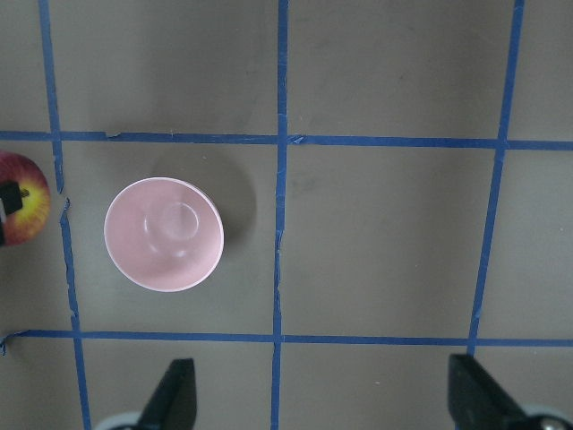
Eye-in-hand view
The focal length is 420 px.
[request] left shift needed to align gripper with the bowl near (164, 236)? (yes/no)
[reply] yes
[request] How far to the side of the end effector does the apple lie in centimeters?
[reply] left 23.6
[request] Distance of the bowl from the lens in centimeters?
[reply] 47.0
[request] Along the gripper's pointing direction, would the apple lie beyond a 12 cm advance? (yes/no)
[reply] yes
[request] For the tool to point directly at the apple, does it move up or down in the camera picture?
[reply] up
